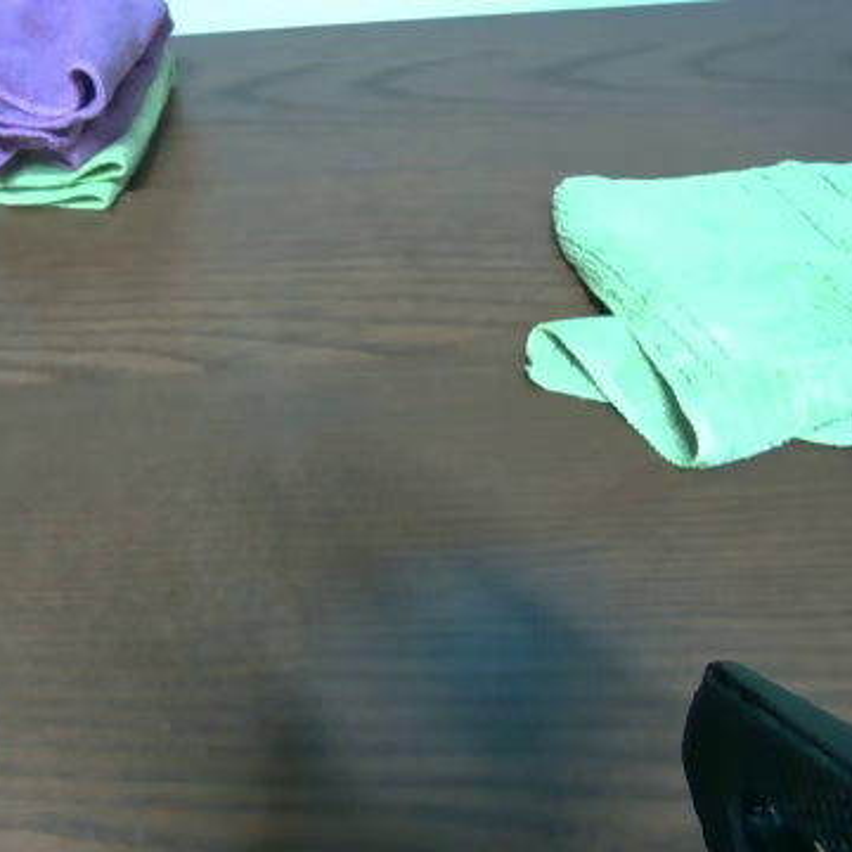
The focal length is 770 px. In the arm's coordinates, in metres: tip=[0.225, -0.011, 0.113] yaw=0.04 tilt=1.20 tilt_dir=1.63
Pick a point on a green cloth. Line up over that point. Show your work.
Green cloth: pixel (838, 299)
Spot straight below the gripper: below the image
Error right in the image: about 0.218 m
Error up in the image: about 0.226 m
Image right, in the arm's axes = (cos(yaw), sin(yaw)) = (cos(0.04), sin(0.04)) = (0.999, 0.040)
Image up, in the arm's axes = (-sin(yaw), cos(yaw)) = (-0.040, 0.999)
Move = error right * image right + error up * image up = 0.218 * (0.999, 0.040) + 0.226 * (-0.040, 0.999) = (0.209, 0.234) m
Target = tip + move = (0.225, -0.011) + (0.209, 0.234) = (0.434, 0.223) m
Length of the move = sqrt(0.209^2 + 0.234^2) = 0.314 m
Lined up before the move (within 0.02 m)? 0.314 >= 0.02, so no
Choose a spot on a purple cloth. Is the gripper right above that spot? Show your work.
Purple cloth: pixel (24, 74)
Spot straight below the gripper: below the image
Error right in the image: about -0.145 m
Error up in the image: about 0.326 m
Image right, in the arm's axes = (cos(yaw), sin(yaw)) = (cos(0.04), sin(0.04)) = (0.999, 0.040)
Image up, in the arm's axes = (-sin(yaw), cos(yaw)) = (-0.040, 0.999)
Move = error right * image right + error up * image up = -0.145 * (0.999, 0.040) + 0.326 * (-0.040, 0.999) = (-0.158, 0.320) m
Target = tip + move = (0.225, -0.011) + (-0.158, 0.320) = (0.067, 0.309) m
Length of the move = sqrt((-0.158)^2 + 0.320^2) = 0.357 m
Lined up (within 0.02 m)? 0.357 >= 0.02, so no
